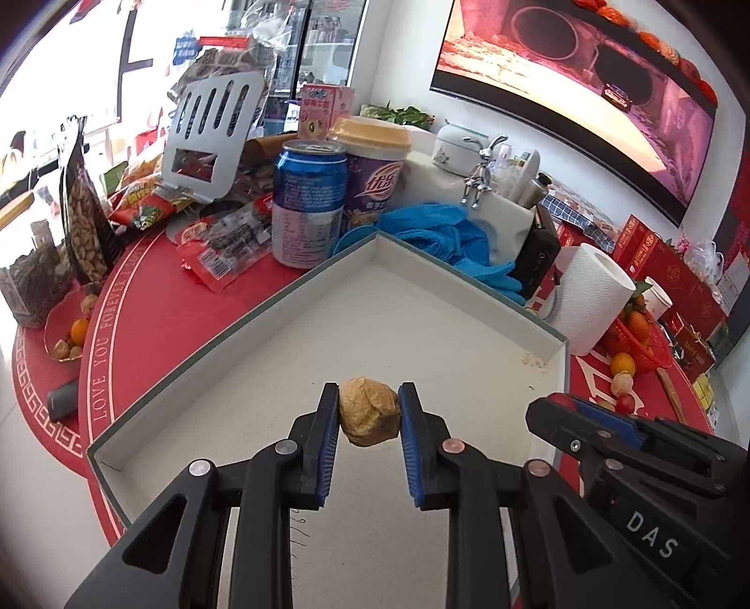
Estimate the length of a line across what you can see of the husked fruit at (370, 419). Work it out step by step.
Real size ≈ 2.7 cm
Edges: (364, 376), (374, 445)
Apparent size = √((374 - 364)² + (445 - 376)²) = 70 px
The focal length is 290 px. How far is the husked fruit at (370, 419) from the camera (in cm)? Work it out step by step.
Distance from the camera = focal length × real size / apparent size = 290 × 2.7 / 70 = 11.2 cm
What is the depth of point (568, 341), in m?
0.209
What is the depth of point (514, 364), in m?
0.224
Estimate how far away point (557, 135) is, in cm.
116.0
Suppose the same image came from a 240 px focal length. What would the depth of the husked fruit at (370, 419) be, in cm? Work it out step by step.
Distance from the camera = focal length × real size / apparent size = 240 × 2.7 / 70 = 9.3 cm
